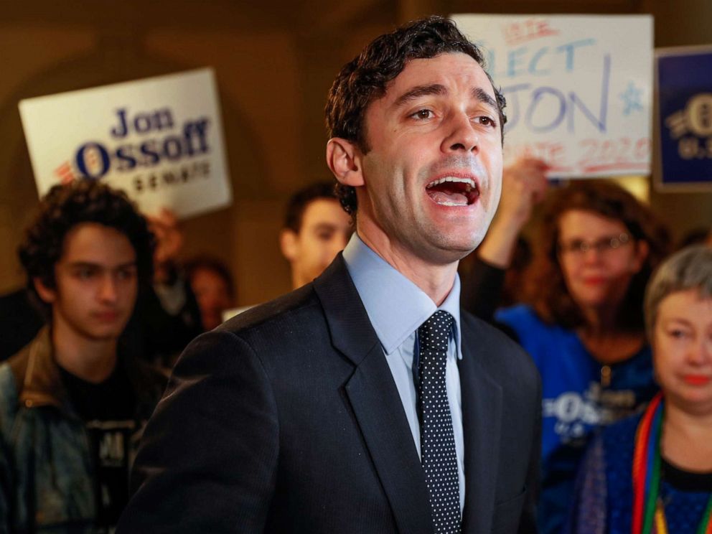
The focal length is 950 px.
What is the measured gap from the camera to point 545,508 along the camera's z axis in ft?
8.27

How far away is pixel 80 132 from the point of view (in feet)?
9.36

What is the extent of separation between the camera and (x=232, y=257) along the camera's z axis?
8125 millimetres

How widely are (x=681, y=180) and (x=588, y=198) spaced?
0.31 metres

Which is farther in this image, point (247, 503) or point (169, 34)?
point (169, 34)

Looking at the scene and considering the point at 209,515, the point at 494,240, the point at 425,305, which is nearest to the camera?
the point at 209,515

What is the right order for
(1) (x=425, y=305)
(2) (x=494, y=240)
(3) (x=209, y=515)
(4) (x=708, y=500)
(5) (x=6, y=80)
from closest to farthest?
(3) (x=209, y=515)
(1) (x=425, y=305)
(4) (x=708, y=500)
(2) (x=494, y=240)
(5) (x=6, y=80)

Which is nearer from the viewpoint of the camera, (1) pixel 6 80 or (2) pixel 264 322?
(2) pixel 264 322

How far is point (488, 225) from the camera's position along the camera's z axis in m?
1.46

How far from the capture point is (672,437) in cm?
224

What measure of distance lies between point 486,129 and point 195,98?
1.80 m

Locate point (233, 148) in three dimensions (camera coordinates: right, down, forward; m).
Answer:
(-1.02, -0.99, 7.95)

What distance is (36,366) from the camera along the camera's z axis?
215 cm

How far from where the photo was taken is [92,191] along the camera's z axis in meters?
2.39

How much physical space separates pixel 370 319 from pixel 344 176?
0.80 feet

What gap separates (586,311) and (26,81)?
18.1ft

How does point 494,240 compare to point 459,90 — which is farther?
point 494,240

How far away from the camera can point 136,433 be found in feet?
7.10

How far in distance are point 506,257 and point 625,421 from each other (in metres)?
0.51

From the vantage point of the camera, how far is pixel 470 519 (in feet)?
4.69

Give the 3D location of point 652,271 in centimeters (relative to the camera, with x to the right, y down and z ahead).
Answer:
(88, 1, 282)

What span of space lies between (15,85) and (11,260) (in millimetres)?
1326

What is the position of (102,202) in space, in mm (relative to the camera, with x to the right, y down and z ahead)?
(-631, -162, 2363)
